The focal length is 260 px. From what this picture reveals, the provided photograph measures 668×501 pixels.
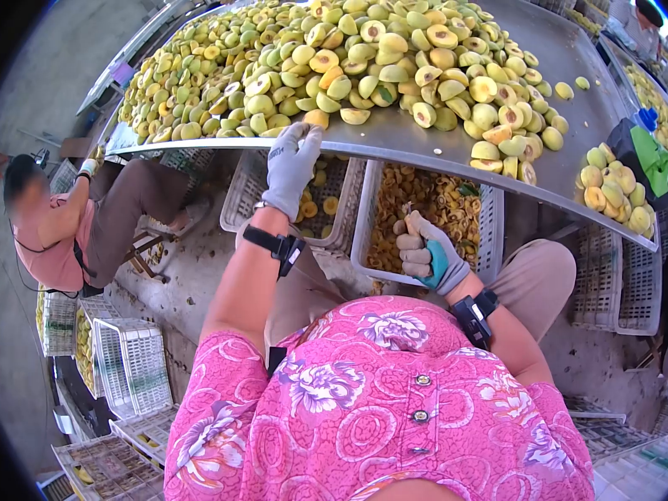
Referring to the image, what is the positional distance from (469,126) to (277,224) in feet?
1.413

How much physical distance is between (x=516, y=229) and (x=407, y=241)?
2.210ft

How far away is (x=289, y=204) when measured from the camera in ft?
1.235

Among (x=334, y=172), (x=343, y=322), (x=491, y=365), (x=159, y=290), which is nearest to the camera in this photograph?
(x=491, y=365)

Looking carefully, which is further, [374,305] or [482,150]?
[482,150]

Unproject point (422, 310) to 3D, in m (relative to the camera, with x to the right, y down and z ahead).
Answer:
(0.121, 0.083, 0.332)

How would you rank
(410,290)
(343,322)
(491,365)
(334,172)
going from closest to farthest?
(491,365), (343,322), (410,290), (334,172)

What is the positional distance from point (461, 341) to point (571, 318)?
0.874m

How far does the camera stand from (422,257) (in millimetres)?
384

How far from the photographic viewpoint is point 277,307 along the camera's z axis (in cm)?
47.6

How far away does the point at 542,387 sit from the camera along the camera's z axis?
20.4 cm

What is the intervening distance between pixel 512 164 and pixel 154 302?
152.1 centimetres

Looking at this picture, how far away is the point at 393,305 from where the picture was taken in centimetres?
34.7

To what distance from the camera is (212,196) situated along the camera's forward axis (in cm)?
112.2

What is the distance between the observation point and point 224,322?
0.319 meters

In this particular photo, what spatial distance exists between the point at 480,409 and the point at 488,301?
0.665 ft

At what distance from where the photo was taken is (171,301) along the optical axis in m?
1.070

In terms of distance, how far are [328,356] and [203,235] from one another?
1.064 metres

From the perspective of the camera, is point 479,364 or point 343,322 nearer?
point 479,364

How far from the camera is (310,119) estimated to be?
1.704 ft

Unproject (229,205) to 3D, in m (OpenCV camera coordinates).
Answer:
(-0.321, -0.136, 0.733)

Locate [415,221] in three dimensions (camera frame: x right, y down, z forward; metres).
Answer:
(0.132, -0.049, 0.405)

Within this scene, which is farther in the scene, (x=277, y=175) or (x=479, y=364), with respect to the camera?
(x=277, y=175)
